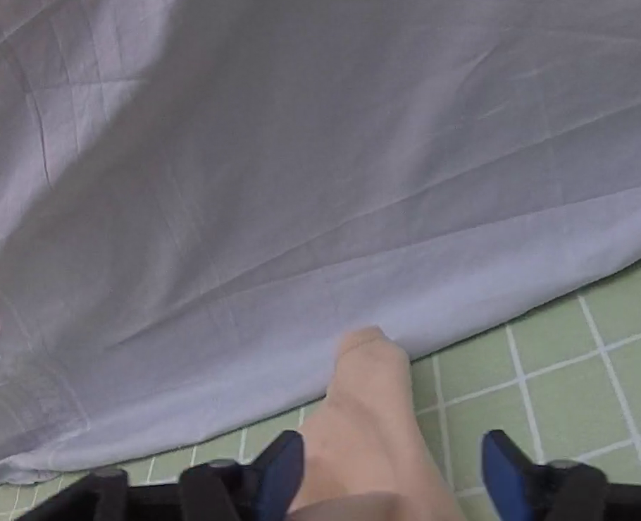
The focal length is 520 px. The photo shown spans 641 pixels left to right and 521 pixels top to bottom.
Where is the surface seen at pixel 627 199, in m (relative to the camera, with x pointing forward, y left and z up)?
(0.217, -0.143, 0.032)

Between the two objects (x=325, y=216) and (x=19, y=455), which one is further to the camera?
(x=19, y=455)

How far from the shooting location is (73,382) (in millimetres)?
350

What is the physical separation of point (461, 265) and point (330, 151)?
85 millimetres

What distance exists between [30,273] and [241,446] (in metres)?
0.168

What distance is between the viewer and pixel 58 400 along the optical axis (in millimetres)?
364

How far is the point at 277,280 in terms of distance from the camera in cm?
28.7

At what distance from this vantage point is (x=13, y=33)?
0.204 metres

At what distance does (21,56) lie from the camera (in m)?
0.211

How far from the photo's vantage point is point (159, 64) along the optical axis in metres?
0.215

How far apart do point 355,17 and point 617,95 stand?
0.118m

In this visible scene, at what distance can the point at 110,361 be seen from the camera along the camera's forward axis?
0.333 m

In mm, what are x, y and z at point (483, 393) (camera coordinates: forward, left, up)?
(217, -71, -58)

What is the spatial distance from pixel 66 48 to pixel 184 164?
0.084 m

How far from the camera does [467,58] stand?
0.678 feet

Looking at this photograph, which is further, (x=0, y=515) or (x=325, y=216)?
(x=0, y=515)

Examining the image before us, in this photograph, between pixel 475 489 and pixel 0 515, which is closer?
pixel 475 489

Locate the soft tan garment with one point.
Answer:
[379, 456]
